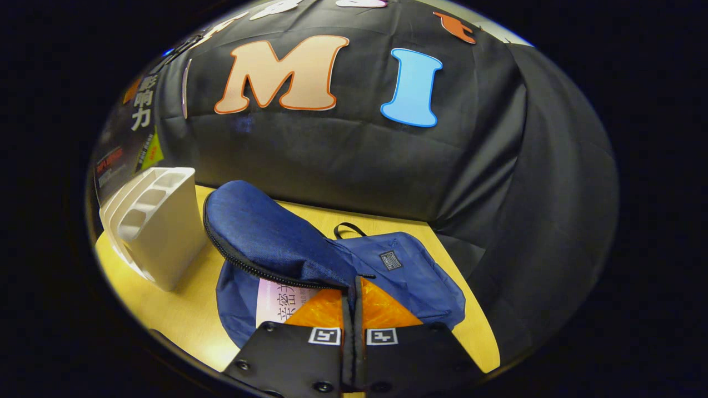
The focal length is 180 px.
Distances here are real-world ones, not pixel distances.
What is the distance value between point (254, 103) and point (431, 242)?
0.68 metres

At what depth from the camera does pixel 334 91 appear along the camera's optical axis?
0.39 meters

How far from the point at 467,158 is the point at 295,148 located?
1.692 feet

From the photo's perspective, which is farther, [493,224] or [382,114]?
[493,224]

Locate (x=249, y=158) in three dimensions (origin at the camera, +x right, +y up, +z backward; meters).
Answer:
(-0.317, 0.141, -0.463)

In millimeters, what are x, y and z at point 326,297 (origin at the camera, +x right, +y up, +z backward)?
(-18, -72, -99)

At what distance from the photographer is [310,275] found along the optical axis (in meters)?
0.11

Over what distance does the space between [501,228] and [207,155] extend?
45.53 inches

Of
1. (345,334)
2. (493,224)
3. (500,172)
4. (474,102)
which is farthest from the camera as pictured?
(493,224)

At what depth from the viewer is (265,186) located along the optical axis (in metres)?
0.51

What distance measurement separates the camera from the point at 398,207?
21.51 inches

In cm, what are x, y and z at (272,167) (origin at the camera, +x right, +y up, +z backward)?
(-23.9, 10.8, -48.0)

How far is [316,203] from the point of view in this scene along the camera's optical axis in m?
0.55

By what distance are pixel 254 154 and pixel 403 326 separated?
55.4 cm

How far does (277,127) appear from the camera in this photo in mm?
422

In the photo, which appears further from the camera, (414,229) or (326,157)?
(414,229)

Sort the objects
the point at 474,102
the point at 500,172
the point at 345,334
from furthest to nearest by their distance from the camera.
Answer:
1. the point at 500,172
2. the point at 474,102
3. the point at 345,334

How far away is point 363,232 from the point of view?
0.48 meters

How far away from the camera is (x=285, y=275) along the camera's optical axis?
10.1 centimetres

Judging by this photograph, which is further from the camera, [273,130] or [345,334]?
[273,130]

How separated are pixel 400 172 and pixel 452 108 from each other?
0.28 meters

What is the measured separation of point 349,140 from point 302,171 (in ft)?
0.54

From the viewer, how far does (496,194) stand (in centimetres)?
51.9
